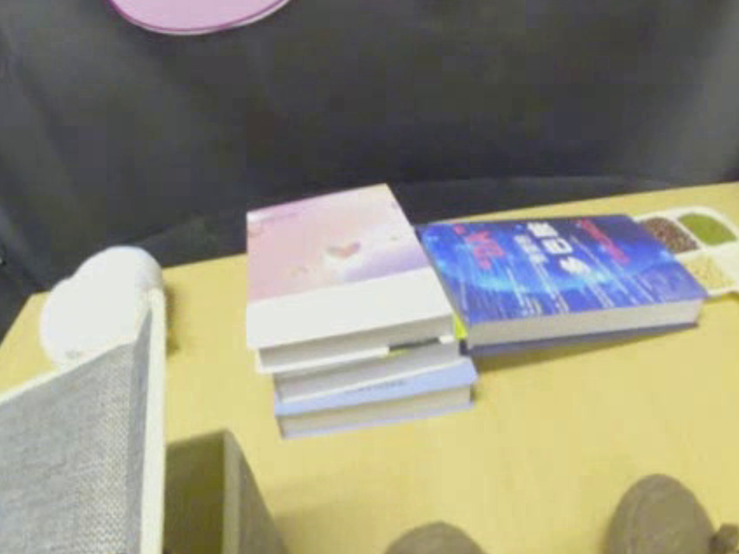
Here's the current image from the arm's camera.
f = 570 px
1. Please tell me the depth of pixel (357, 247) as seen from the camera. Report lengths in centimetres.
It's about 55.7 centimetres away.
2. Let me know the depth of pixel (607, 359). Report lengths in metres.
Pixel (607, 359) sits about 0.530 metres away.
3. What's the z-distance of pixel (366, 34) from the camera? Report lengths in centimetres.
74.7 centimetres.
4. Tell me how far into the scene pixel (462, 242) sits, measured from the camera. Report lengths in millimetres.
I'd say 604 millimetres.
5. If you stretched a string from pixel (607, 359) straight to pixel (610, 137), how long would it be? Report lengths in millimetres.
Straight line: 512 millimetres.
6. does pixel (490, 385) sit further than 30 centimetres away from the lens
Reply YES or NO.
YES
